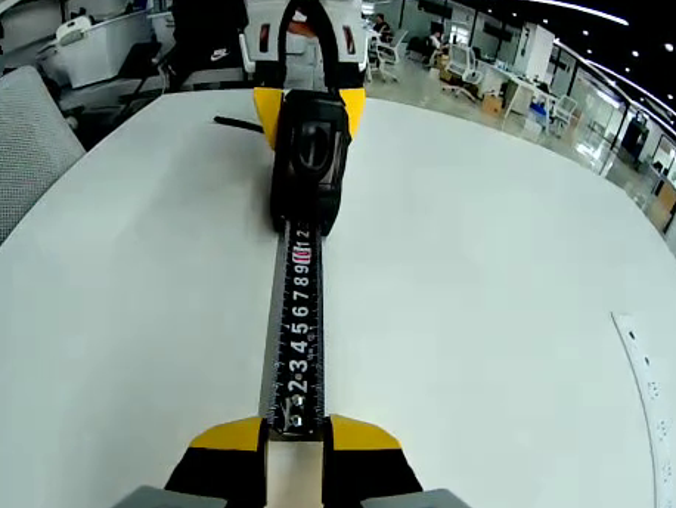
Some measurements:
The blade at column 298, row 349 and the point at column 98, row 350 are 0.112 meters apart.
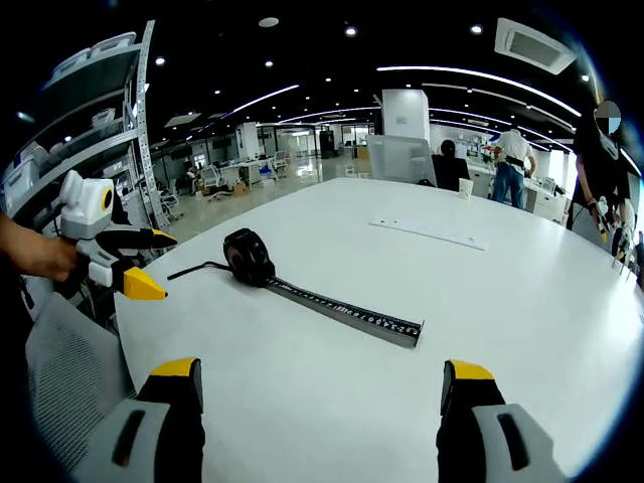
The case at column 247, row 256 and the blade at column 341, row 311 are 0.163 meters apart.
